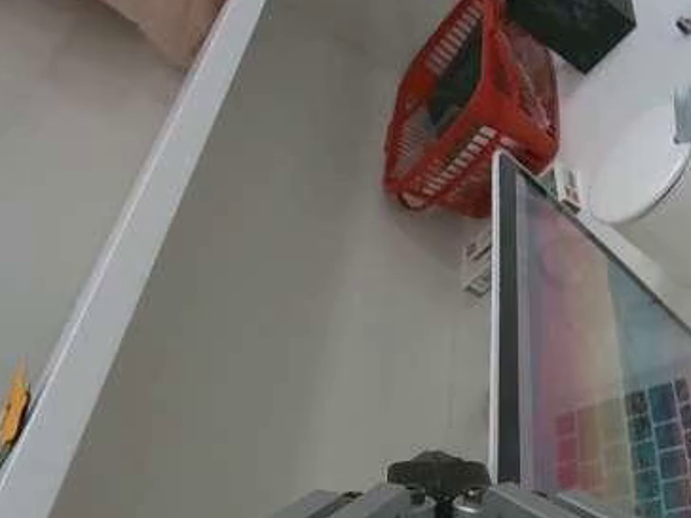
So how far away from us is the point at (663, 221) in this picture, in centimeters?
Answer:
40.7 cm
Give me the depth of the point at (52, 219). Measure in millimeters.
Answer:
632 mm
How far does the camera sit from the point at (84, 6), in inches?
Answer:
29.4 in
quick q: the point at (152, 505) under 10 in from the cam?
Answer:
Nope
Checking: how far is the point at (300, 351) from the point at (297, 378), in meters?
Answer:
0.027 m
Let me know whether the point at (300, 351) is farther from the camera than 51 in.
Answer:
Nope
